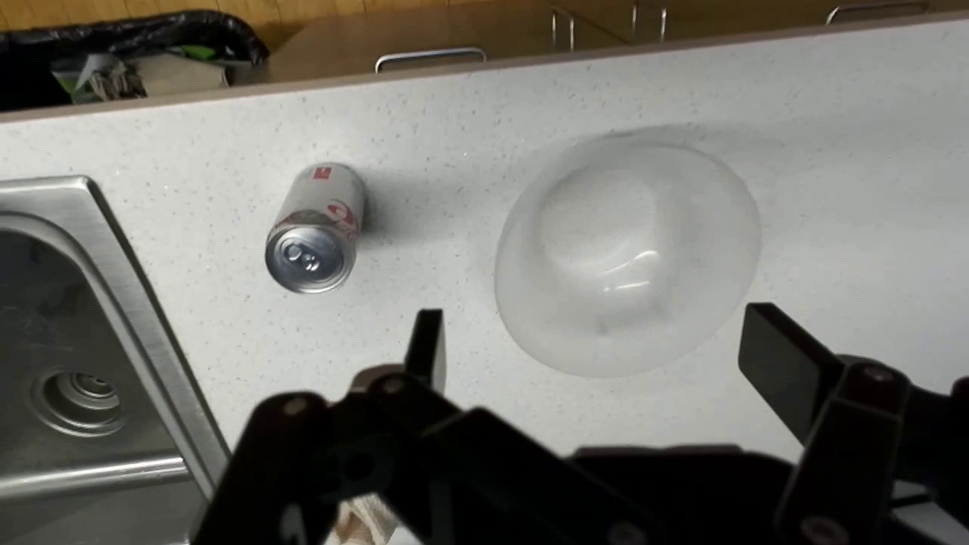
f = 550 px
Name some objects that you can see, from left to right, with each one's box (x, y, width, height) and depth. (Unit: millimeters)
1. stainless steel sink: [0, 177, 228, 368]; 715 mm
2. trash bin: [0, 10, 269, 101]; 733 mm
3. soda can: [265, 163, 100, 130]; 348 mm
4. translucent plastic bowl: [495, 136, 266, 241]; 498 mm

